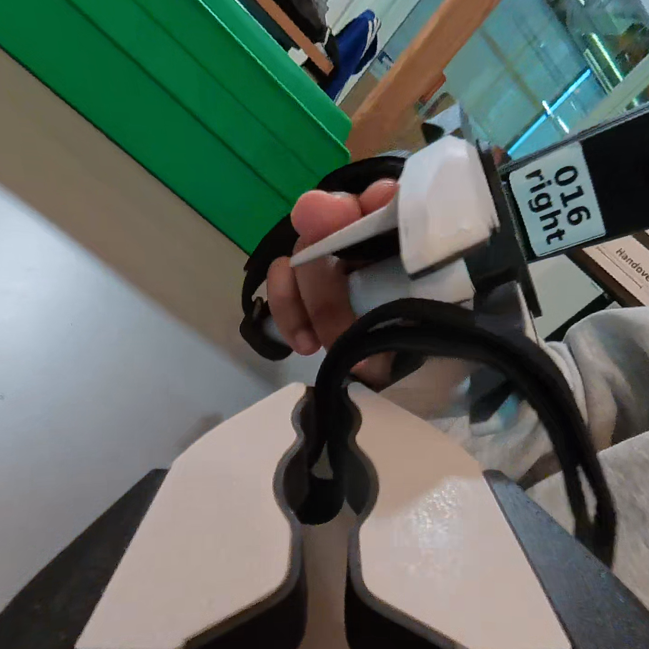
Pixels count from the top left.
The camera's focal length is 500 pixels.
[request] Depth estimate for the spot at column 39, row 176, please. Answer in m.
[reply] About 0.276 m
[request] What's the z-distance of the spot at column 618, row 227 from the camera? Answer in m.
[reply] About 0.215 m
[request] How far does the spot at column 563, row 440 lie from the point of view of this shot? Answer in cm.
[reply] About 11.2 cm
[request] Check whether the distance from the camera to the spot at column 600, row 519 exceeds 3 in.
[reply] Yep
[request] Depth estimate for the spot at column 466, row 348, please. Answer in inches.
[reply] About 4.4 in
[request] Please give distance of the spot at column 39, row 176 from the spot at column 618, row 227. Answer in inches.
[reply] About 10.7 in
